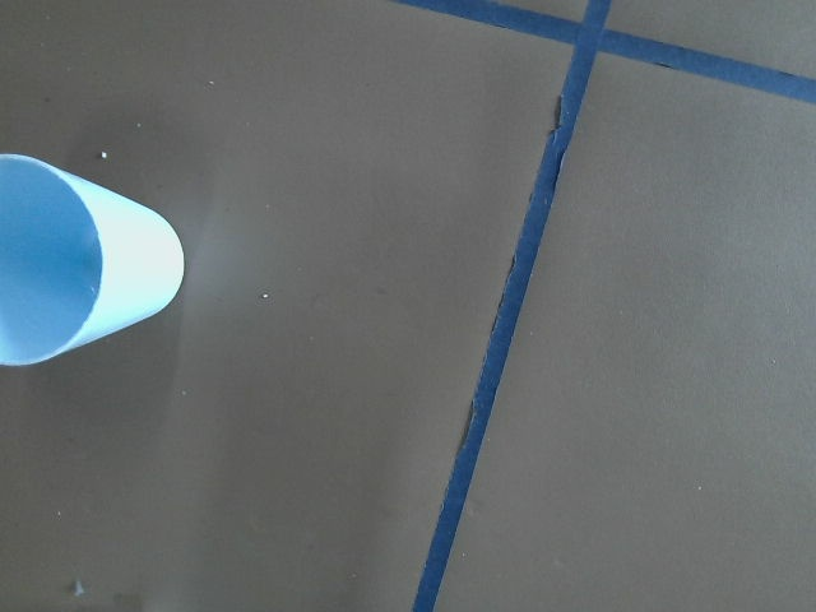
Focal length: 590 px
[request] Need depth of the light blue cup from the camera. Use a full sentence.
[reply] The distance from the camera to the light blue cup comes out to 296mm.
